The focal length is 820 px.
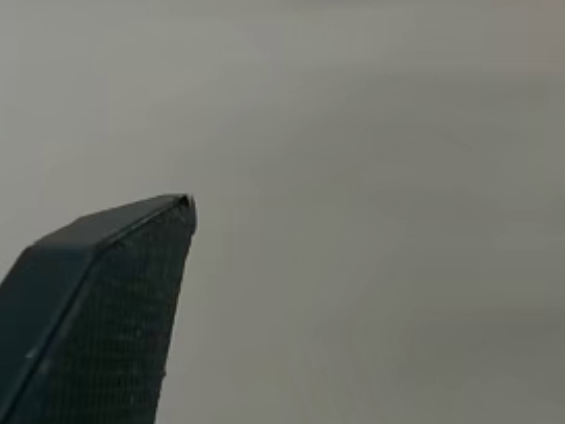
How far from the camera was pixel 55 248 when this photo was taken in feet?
0.26

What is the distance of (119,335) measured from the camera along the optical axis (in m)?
0.08

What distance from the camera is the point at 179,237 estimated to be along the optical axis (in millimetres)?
101

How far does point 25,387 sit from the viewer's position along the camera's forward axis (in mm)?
65

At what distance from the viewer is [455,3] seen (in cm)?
26.3

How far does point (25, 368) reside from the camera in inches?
2.59

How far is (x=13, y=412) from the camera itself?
0.207 ft

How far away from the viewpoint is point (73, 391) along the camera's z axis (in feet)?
0.23
